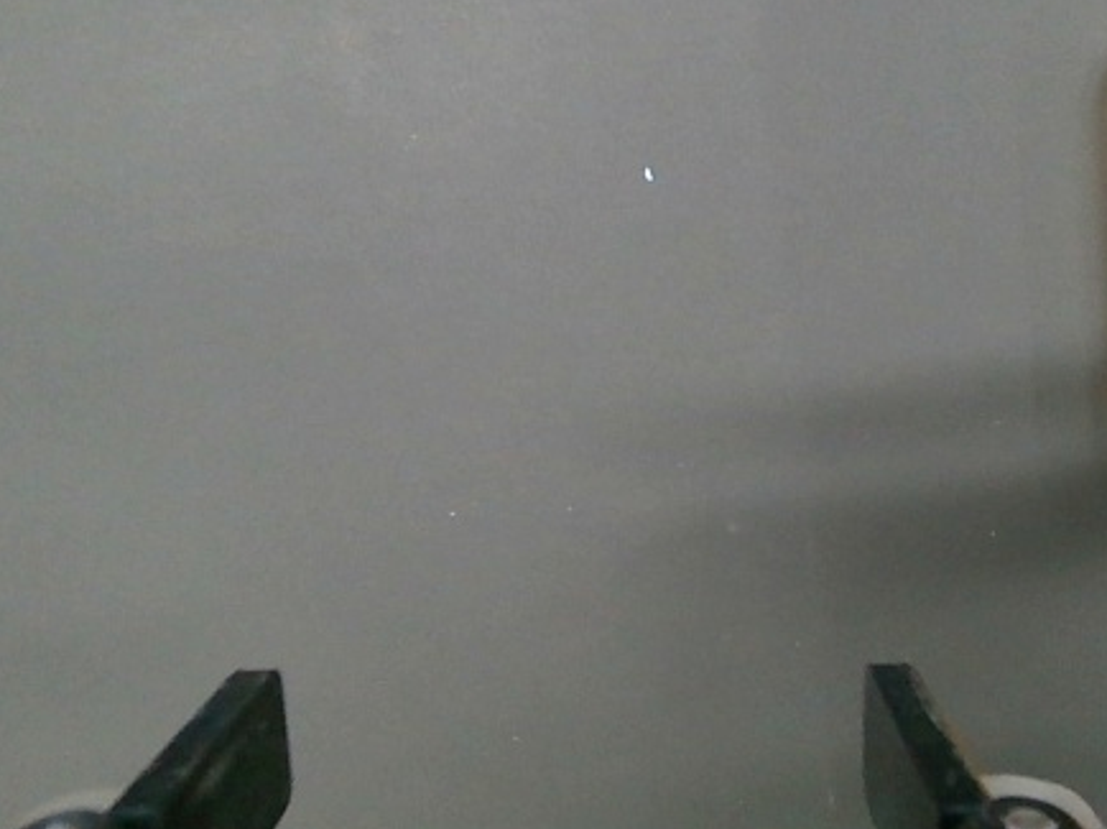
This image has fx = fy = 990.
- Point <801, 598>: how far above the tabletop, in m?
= 0.000
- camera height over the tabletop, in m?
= 0.533
